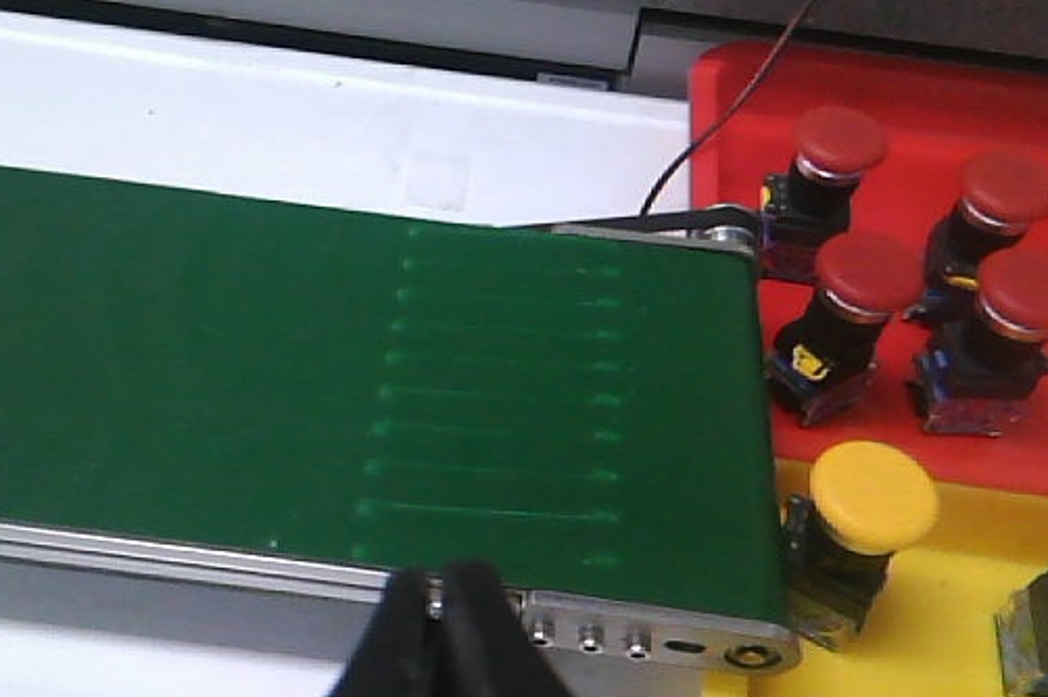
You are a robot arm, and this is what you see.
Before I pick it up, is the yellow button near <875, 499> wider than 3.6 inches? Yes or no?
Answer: no
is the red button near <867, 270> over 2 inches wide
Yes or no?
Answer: no
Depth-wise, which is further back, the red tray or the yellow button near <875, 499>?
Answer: the red tray
